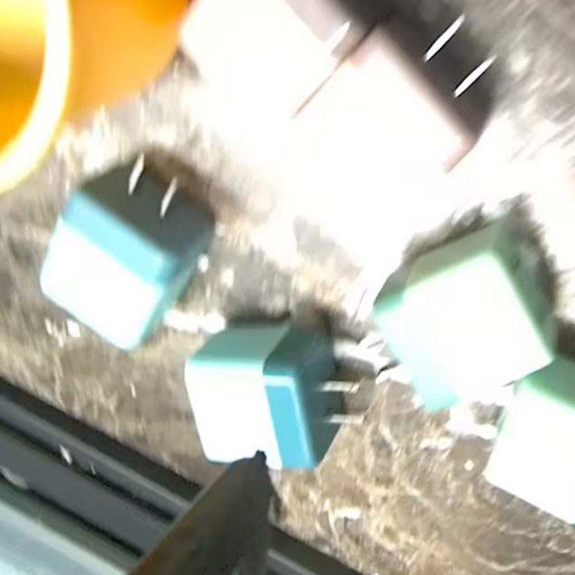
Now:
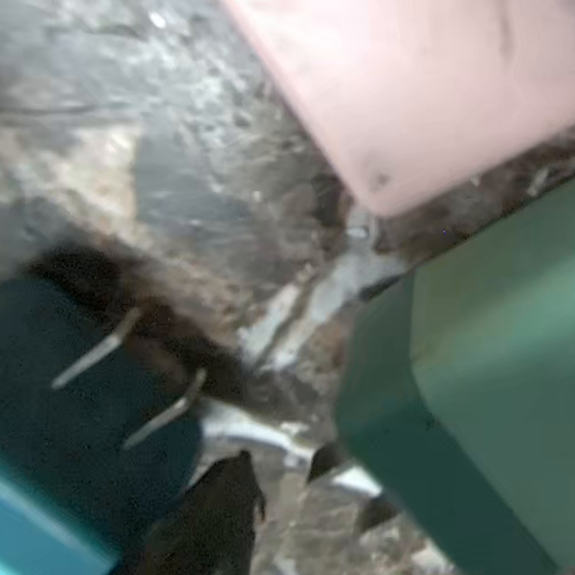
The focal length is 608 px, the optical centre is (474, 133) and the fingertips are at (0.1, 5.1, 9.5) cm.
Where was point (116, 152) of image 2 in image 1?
[285, 225]
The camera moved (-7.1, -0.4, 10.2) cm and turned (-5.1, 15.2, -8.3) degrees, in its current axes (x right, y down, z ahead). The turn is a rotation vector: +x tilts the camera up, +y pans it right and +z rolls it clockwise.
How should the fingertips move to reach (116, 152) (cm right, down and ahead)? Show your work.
Same point in image 1: (285, 225)
Lens distortion: small
Corrected for the turn = (285, 225) rotated by (5.1, -15.2, 8.3) degrees = (81, 134)
Parallax in x = 81 - 116 = -35 px
Pixels from centre = 81 - 474 = -393 px
Depth = (focal length * move right - pixels from centre * move ahead) / parallax = (608 * (-7.1) - (-393) * 10.2) / (-35) = (-4316.8 - (-4008.6)) / (-35) = -308.2 / (-35) = 8.8 cm
Right of the camera = (x - centre x) * depth / focal length = (116 - 474) * 8.8 / 608 = -5.2 cm
Down from the camera = (y - centre y) * depth / focal length = (152 - 133) * 8.8 / 608 = 0.3 cm
From the fingertips = (right, down, depth) - fingertips = (-5.2, 0.3, 8.8) - (0.1, 5.1, 9.5) = (-5.3, -4.8, -0.7) cm
Is that point where the fingertips would close? no
